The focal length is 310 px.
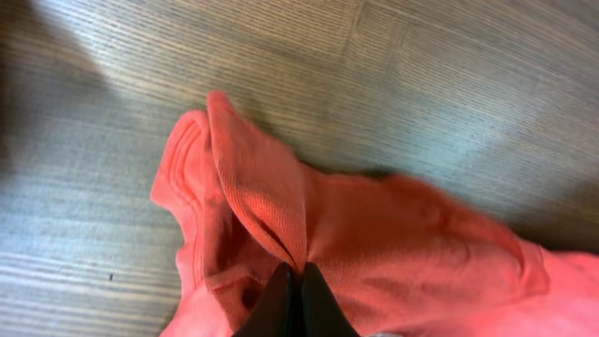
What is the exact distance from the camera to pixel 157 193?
202 mm

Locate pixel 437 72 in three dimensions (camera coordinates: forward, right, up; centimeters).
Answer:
(22.8, 10.4, 7.3)

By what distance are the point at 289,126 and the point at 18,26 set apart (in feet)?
0.53

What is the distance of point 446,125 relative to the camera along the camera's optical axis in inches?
9.54

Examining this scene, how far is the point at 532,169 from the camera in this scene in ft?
0.91

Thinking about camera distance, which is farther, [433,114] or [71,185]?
[433,114]

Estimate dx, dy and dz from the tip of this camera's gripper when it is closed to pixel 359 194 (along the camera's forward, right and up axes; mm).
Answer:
(134, 46, 15)

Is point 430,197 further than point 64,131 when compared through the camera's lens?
Yes

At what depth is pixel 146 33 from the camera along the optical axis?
0.584 feet

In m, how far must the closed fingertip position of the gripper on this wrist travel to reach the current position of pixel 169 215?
0.15

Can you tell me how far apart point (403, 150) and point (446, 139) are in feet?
0.13

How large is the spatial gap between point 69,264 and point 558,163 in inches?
16.25

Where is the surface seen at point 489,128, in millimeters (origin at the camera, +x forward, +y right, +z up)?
(253, 159, 34)

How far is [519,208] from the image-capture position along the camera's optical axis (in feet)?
0.94

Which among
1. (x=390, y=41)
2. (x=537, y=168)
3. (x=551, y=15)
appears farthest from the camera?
(x=537, y=168)

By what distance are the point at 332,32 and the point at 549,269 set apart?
0.945ft

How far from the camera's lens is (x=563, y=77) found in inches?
10.05

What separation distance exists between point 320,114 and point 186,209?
0.362ft

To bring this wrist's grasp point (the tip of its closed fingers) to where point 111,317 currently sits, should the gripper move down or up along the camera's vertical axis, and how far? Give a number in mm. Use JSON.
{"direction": "down", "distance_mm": 76}

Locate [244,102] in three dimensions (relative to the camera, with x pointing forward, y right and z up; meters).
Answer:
(0.202, -0.037, 0.045)

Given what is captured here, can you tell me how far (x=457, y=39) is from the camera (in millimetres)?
224

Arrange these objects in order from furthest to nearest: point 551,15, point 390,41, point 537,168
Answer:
point 537,168 > point 551,15 > point 390,41

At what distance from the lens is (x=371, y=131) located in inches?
8.99

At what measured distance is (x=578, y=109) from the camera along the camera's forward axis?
26.9cm

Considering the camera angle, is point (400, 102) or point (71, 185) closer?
point (71, 185)

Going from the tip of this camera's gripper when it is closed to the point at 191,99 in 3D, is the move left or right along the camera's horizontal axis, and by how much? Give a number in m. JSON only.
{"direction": "left", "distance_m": 0.068}

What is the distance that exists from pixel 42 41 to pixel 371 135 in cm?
21.1
